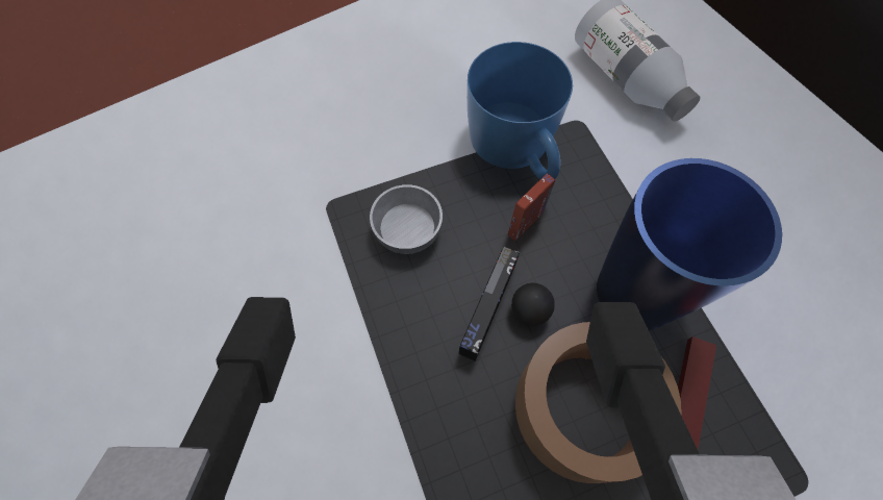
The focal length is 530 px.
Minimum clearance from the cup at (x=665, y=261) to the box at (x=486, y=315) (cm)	7 cm
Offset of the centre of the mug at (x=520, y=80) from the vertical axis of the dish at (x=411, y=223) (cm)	14 cm
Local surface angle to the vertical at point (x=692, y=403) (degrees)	90 degrees
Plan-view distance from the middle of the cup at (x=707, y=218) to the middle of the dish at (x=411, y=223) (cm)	20 cm
